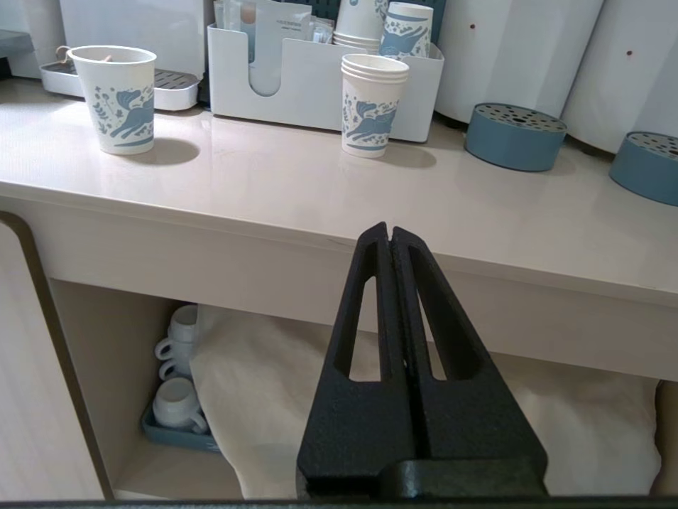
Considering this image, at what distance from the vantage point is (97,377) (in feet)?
1.913

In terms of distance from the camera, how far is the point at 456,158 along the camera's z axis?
1.890 feet

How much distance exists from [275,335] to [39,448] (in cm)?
33.6

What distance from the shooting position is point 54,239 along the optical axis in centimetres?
43.3

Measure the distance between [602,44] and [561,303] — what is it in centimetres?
40.9

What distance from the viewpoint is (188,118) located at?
580mm

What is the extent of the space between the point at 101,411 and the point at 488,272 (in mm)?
523

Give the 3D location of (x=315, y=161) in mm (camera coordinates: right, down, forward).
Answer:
(-26, -102, 514)

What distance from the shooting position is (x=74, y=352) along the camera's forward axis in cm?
52.5

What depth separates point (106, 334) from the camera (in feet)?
1.935

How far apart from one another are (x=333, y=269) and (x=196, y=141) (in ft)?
0.772

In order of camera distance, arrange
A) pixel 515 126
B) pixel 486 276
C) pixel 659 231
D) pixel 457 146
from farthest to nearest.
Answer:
pixel 457 146 > pixel 515 126 > pixel 659 231 > pixel 486 276

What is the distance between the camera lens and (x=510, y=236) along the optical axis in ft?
1.385

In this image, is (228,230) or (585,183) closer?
(228,230)

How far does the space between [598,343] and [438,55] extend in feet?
1.214

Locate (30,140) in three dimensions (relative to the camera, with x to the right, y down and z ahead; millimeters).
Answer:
(-310, -115, 475)

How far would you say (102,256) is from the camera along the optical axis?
436 millimetres

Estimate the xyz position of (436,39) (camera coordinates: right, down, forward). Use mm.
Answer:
(139, -308, 668)

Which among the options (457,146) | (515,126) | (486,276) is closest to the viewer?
(486,276)

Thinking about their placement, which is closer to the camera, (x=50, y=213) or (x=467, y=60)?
(x=50, y=213)

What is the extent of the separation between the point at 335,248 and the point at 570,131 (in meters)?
0.470

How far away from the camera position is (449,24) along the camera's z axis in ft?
2.080

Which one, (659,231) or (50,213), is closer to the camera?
(50,213)
